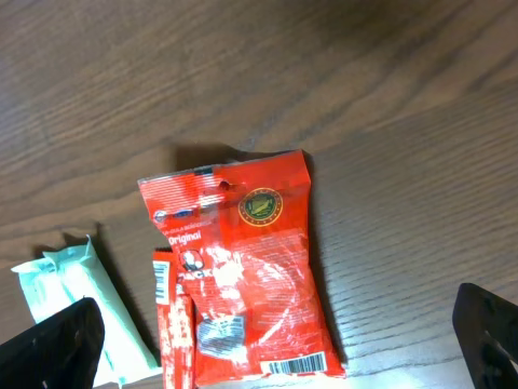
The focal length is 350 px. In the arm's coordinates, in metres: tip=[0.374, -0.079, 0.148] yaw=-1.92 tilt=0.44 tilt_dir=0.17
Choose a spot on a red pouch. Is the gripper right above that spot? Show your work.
Red pouch: pixel (175, 303)
Spot straight below the gripper: (320, 232)
Offset right in the picture ~ -0.109 m
Offset up in the picture ~ -0.059 m
Picture right, in the arm's axes = (cos(yaw), sin(yaw)) = (cos(-1.92), sin(-1.92)) = (-0.342, -0.940)
Picture up, in the arm's axes = (-sin(yaw), cos(yaw)) = (0.940, -0.342)
Move = offset right * picture right + offset up * picture up = -0.109 * (-0.342, -0.940) + (-0.059) * (0.940, -0.342) = (-0.018, 0.123) m
Target = tip + move = (0.374, -0.079) + (-0.018, 0.123) = (0.356, 0.044) m
Distance to move = sqrt((-0.018)**2 + 0.123**2) = 0.124 m
Lined up (within 0.02 m)? 0.124 >= 0.02, so no
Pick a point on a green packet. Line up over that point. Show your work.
Green packet: pixel (64, 277)
Spot straight below the gripper: (320, 232)
Offset right in the picture ~ -0.197 m
Offset up in the picture ~ -0.042 m
Picture right, in the arm's axes = (cos(yaw), sin(yaw)) = (cos(-1.92), sin(-1.92)) = (-0.342, -0.940)
Picture up, in the arm's axes = (-sin(yaw), cos(yaw)) = (0.940, -0.342)
Move = offset right * picture right + offset up * picture up = -0.197 * (-0.342, -0.940) + (-0.042) * (0.940, -0.342) = (0.028, 0.200) m
Target = tip + move = (0.374, -0.079) + (0.028, 0.200) = (0.402, 0.121) m
Distance to move = sqrt(0.028**2 + 0.200**2) = 0.202 m
Lined up before the move (within 0.02 m)? 0.202 >= 0.02, so no
